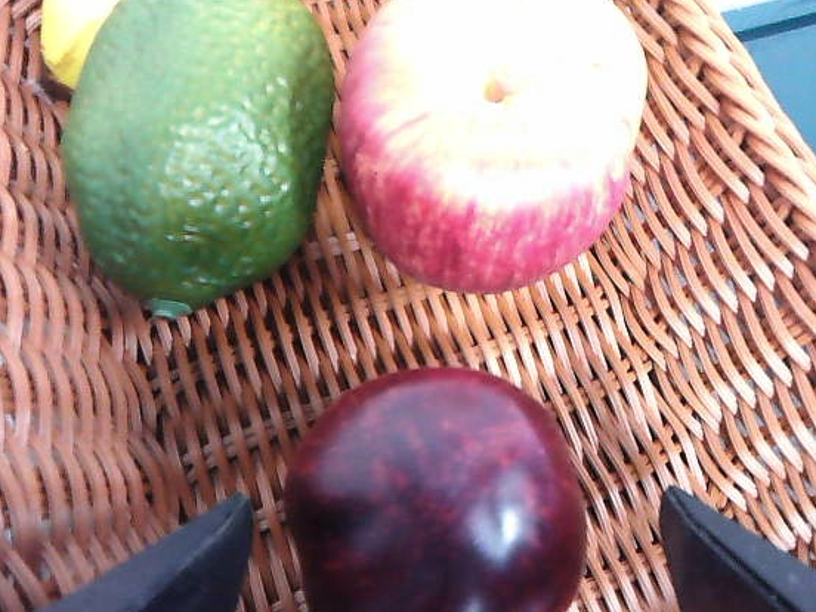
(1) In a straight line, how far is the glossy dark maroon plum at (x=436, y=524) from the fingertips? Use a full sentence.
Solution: The fingertips are 1.4 centimetres from the glossy dark maroon plum at (x=436, y=524).
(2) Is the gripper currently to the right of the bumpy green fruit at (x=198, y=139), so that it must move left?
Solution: yes
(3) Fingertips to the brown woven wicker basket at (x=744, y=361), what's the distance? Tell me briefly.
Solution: About 8.7 centimetres straight-line.
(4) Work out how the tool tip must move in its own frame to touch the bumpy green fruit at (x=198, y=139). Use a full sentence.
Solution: You'd move 5.5 centimetres to the left, 6.3 centimetres up and 4.1 centimetres forward.
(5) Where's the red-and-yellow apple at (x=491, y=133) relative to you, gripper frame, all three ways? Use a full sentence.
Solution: Go 0.5 centimetres to the right, 6.4 centimetres up and 3.4 centimetres forward.
